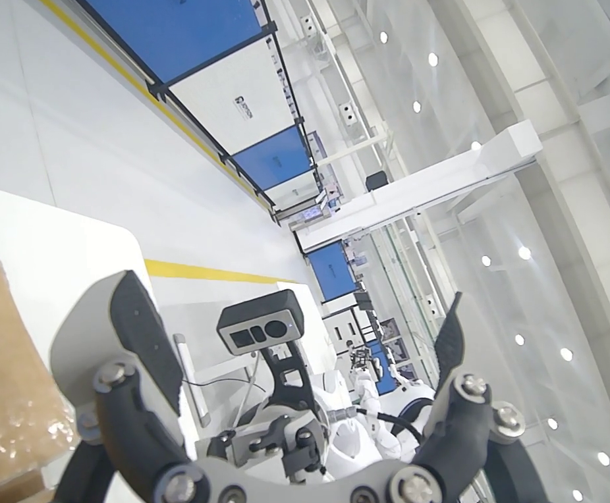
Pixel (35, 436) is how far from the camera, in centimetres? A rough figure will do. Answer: Looks like 14 cm.
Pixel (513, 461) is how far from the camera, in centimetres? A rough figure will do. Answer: Looks like 7 cm.
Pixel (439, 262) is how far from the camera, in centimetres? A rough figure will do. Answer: Looks like 674 cm.
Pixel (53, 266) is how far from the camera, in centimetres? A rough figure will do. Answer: Looks like 37 cm.
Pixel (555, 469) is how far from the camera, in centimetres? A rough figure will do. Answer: Looks like 562 cm.
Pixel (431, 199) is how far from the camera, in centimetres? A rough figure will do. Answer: Looks like 507 cm.
